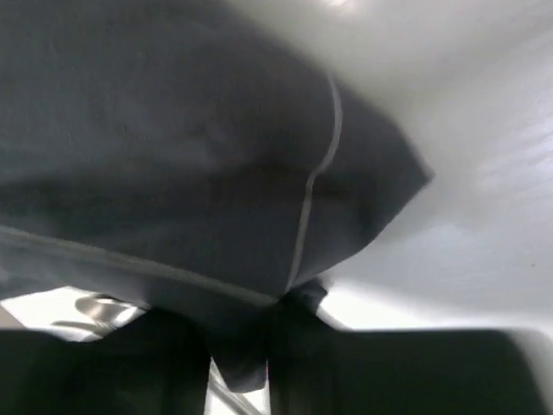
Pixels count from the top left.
Seen from the camera, the spot at pixel (425, 184) lies at a depth of 0.108 meters.
The spot at pixel (172, 63) sits 0.096 meters from the camera.
The spot at pixel (172, 300) lies at roughly 0.092 meters from the camera.
From the look of it, the spot at pixel (105, 116) is 0.096 meters from the camera.
